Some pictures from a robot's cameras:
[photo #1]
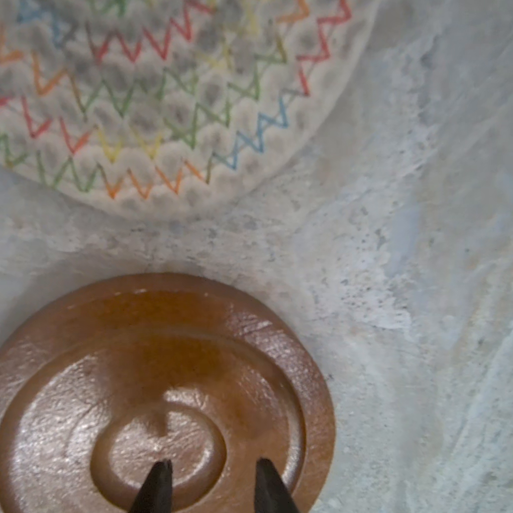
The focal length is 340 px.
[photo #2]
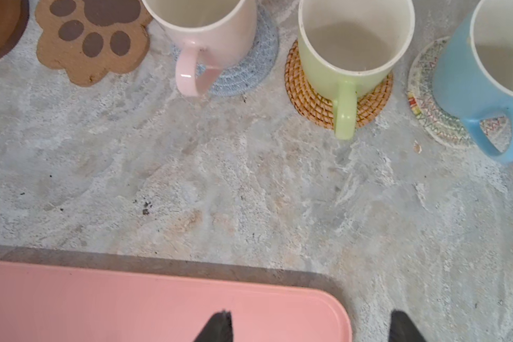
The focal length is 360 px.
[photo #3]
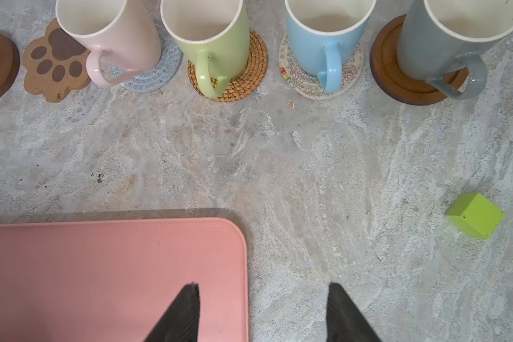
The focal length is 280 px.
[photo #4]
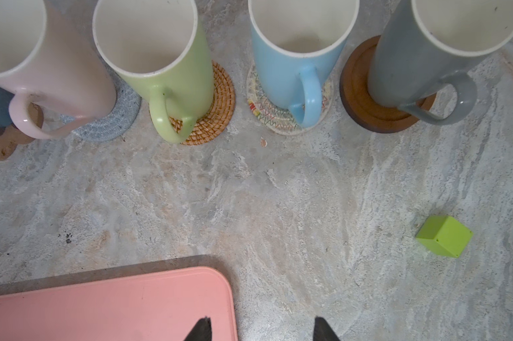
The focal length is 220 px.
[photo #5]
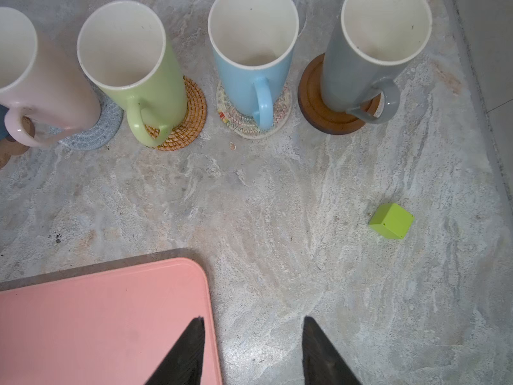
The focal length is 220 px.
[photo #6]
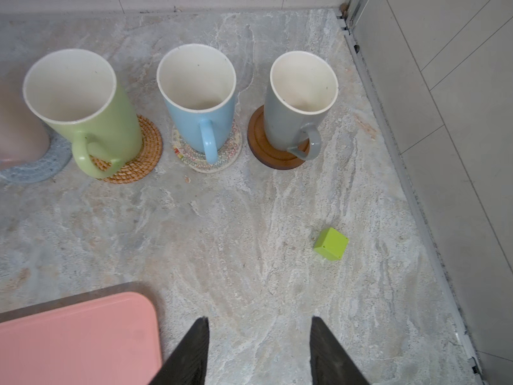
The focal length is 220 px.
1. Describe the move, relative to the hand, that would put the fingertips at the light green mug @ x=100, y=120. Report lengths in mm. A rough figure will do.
156 millimeters left, 62 millimeters up, 163 millimeters forward
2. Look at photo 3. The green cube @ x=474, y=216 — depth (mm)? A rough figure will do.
272 millimeters
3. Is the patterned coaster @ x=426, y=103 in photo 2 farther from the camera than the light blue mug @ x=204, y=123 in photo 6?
yes
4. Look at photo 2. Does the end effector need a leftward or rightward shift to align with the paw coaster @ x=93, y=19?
left
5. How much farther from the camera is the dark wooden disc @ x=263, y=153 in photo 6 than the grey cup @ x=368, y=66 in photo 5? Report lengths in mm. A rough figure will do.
133 millimeters
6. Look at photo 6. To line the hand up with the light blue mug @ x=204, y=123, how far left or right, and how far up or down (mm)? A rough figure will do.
57 millimeters left, 57 millimeters up
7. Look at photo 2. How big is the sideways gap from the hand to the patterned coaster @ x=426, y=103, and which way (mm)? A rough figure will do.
118 millimeters right
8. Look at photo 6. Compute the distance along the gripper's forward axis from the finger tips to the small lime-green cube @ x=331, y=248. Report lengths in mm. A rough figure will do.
168 millimeters
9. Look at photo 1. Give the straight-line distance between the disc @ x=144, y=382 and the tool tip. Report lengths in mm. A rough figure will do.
31 millimeters
